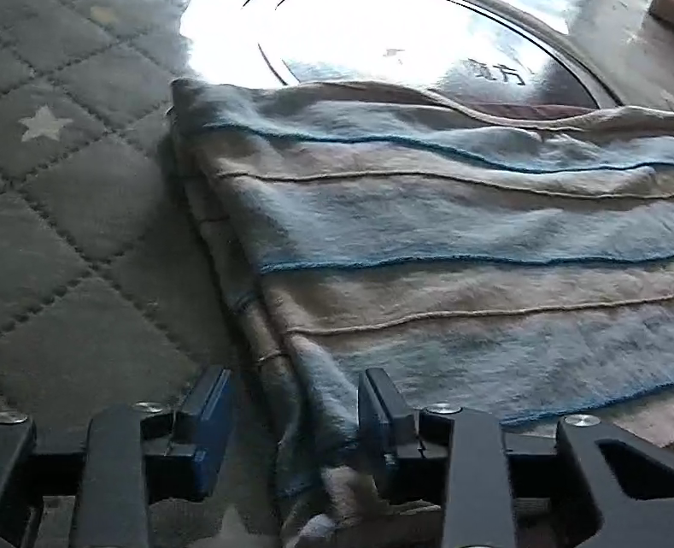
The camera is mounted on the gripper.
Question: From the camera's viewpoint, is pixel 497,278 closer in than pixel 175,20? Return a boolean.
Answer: true

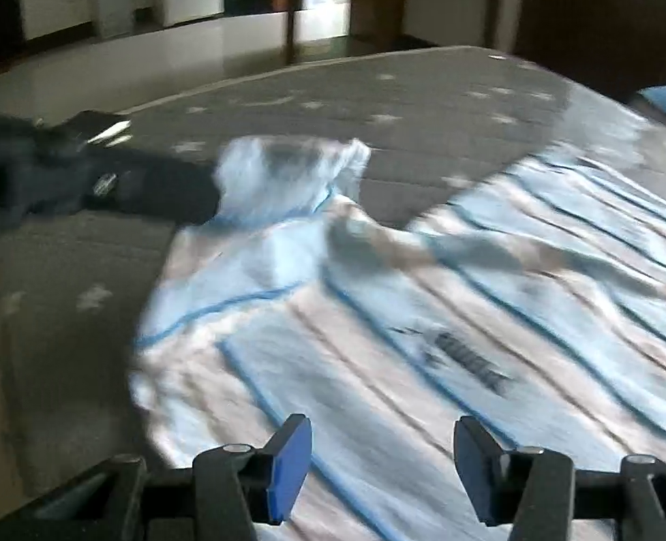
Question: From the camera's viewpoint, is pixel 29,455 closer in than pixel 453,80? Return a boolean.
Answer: true

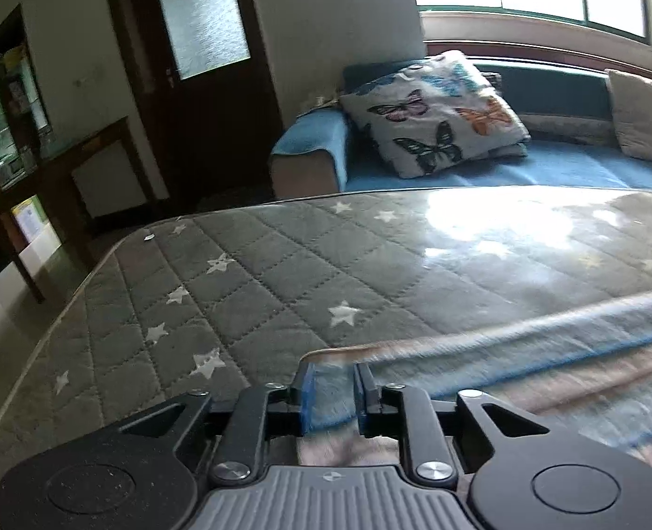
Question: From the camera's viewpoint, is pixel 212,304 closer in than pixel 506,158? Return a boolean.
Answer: true

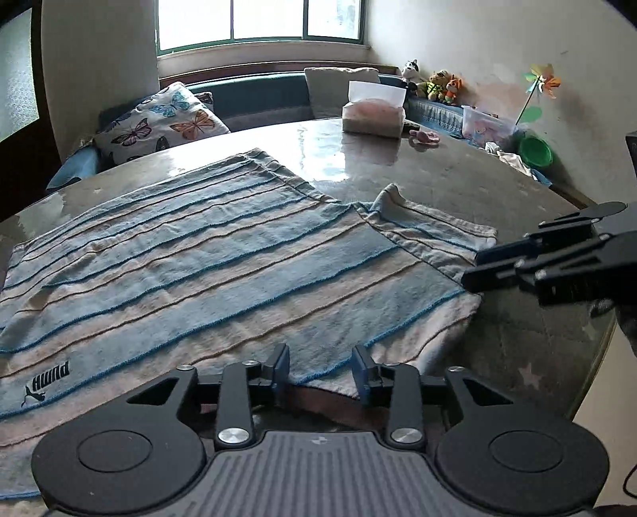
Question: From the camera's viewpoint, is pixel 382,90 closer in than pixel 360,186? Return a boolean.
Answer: false

